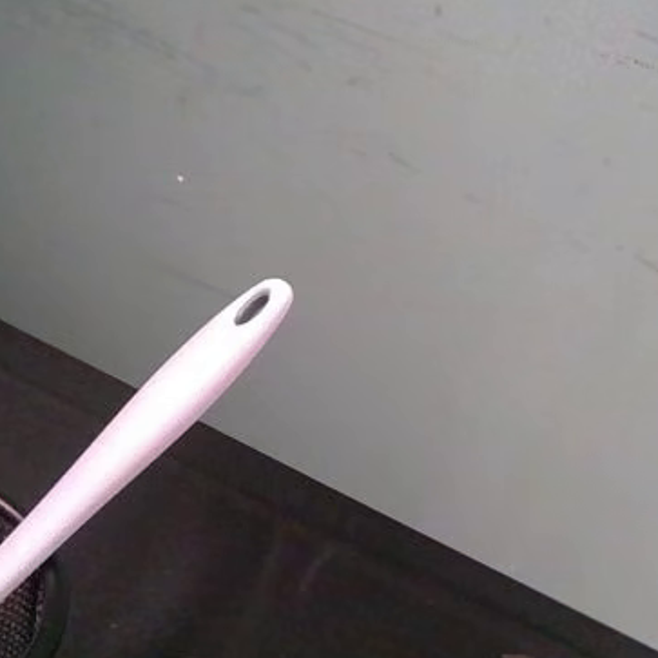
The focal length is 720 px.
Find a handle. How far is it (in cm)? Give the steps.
Position in the image: (202, 370)
Edges: (74, 465), (109, 499)
Size in pixels = √((109 − 74)² + (499 − 465)²) = 49 px
Physical size ≈ 1.2 cm
Depth = focal length × physical size / size in pixels = 720 × 1.2 / 49 = 17.6 cm
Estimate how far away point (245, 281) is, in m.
0.715
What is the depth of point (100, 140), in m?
0.700
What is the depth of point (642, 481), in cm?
67.6
